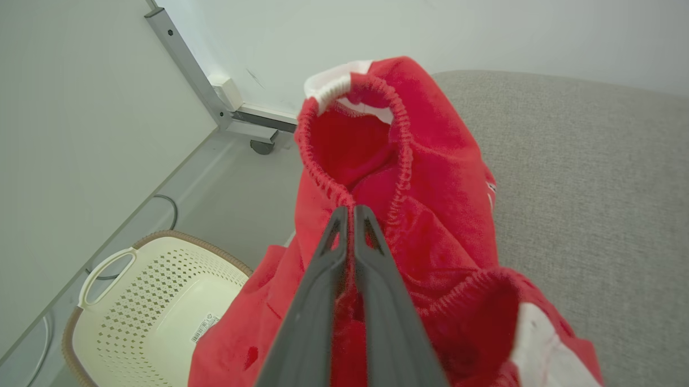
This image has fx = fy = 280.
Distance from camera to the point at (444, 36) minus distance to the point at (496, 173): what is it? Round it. 19 cm
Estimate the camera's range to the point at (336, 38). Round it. 45 cm
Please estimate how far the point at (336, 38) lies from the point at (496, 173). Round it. 38 cm
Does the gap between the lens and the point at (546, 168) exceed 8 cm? Yes
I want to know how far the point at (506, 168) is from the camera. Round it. 19 cm
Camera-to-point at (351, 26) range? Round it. 42 cm
